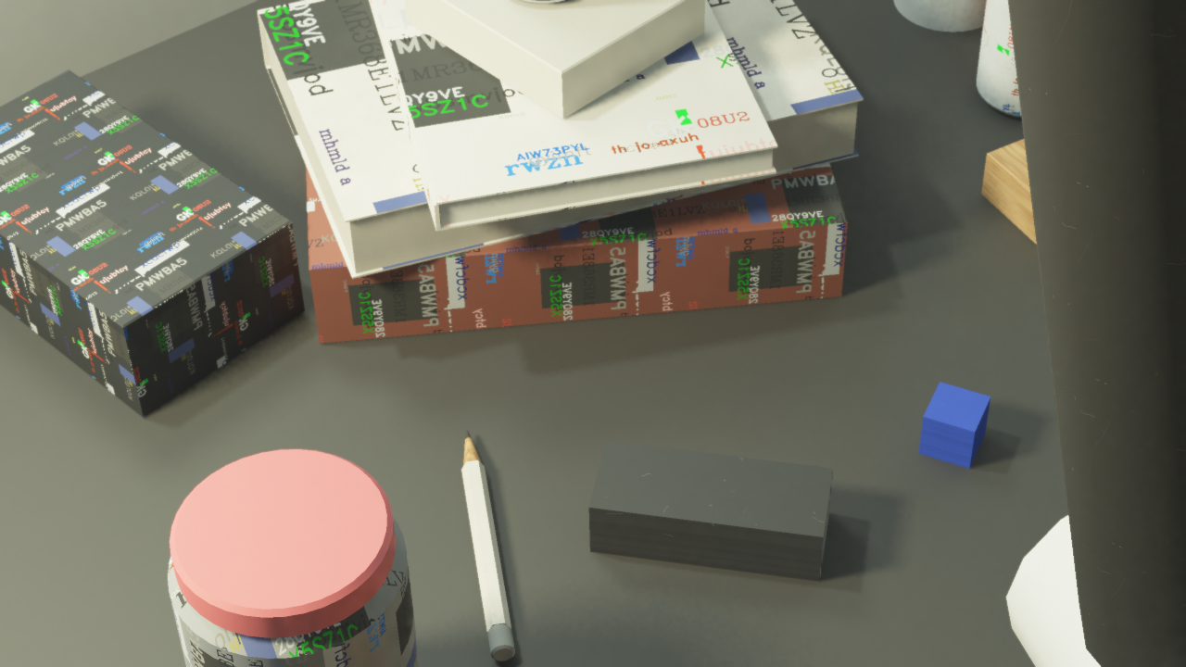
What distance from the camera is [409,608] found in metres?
0.798

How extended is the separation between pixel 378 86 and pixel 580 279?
0.132m

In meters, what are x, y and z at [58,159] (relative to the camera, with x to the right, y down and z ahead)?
(-0.251, -0.082, 1.038)

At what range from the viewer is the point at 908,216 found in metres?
1.086

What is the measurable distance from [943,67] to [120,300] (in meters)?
0.462

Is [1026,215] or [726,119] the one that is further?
[1026,215]

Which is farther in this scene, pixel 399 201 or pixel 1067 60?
pixel 399 201

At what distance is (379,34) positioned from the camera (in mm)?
1062

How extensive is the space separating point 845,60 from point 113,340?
430 millimetres

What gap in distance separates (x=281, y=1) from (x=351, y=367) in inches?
11.72

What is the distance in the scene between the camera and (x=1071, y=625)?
75.6 centimetres

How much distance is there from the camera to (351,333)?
3.360 feet

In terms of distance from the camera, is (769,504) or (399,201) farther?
(399,201)

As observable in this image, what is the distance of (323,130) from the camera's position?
101.1 centimetres

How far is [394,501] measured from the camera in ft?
3.134

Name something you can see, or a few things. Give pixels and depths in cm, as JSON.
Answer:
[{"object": "box", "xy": [132, 246], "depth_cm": 99.2}, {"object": "jar", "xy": [291, 567], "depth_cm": 76.0}]

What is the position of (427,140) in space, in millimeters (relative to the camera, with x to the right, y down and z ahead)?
(-73, -86, 980)

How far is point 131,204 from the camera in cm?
101.4
